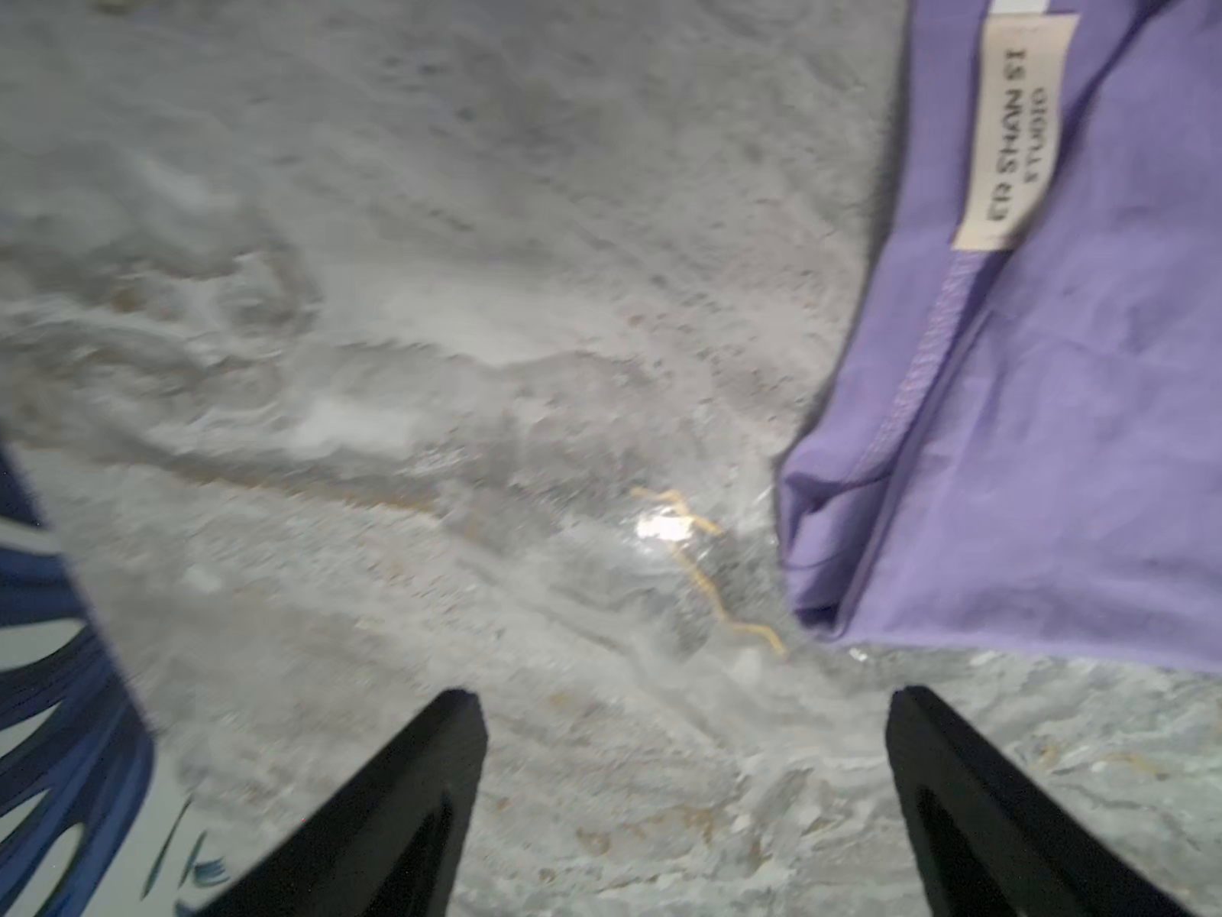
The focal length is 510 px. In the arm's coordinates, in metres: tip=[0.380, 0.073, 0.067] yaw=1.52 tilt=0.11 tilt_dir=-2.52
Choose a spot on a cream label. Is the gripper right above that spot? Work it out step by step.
Cream label: at (1010, 127)
Spot straight below the gripper: (700, 538)
Offset right in the picture: about 0.064 m
Offset up in the picture: about 0.096 m
Picture right, in the arm's axes = (cos(yaw), sin(yaw)) = (cos(1.52), sin(1.52)) = (0.051, 0.999)
Picture up, in the arm's axes = (-sin(yaw), cos(yaw)) = (-0.999, 0.051)
Move = offset right * picture right + offset up * picture up = 0.064 * (0.051, 0.999) + 0.096 * (-0.999, 0.051) = (-0.093, 0.069) m
Target = tip + move = (0.380, 0.073) + (-0.093, 0.069) = (0.287, 0.142) m
Distance to move = sqrt((-0.093)^2 + 0.069^2) = 0.116 m
Lined up (within 0.02 m)? 0.116 >= 0.02, so no
